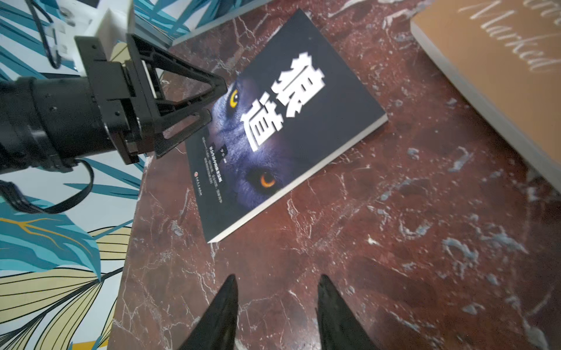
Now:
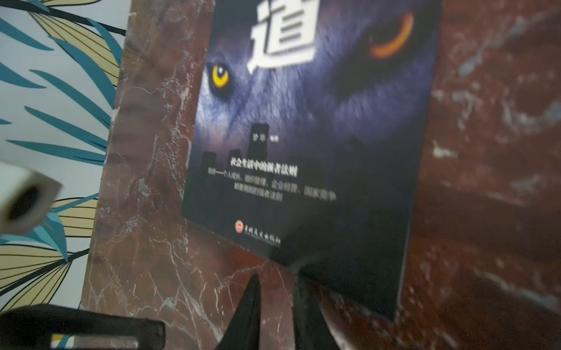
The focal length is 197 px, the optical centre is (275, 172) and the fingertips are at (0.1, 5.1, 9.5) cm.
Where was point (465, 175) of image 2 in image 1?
[382, 256]
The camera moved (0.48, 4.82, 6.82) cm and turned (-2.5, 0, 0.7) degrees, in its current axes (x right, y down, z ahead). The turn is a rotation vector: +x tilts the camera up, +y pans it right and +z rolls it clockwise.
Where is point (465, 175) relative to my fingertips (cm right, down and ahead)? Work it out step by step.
In image 1: (382, 256)
Lens distortion: small
Without the rotation = (382, 256) rotated by (2.5, 0, -0.7) degrees = (381, 245)
Shift in x = 381 - 465 = -84 px
Pixels from centre = 381 - 275 = 106 px
Depth = (focal length · move right - pixels from centre · move ahead) / shift = (197 · 0.48 - 106 · 6.82) / (-84) = (94.56 - 722.92) / (-84) = -628.36 / (-84) = 7.5 cm
Right of the camera = (x - centre x) · depth / focal length = (465 - 275) · 7.5 / 197 = 7.2 cm
Down from the camera = (y - centre y) · depth / focal length = (175 - 172) · 7.5 / 197 = 0.1 cm
Offset = (right, down, depth) - fingertips = (7.2, 0.1, 7.5) - (0.1, 5.1, 9.5) = (7.1, -5.0, -2.0) cm
Between the fingers? no
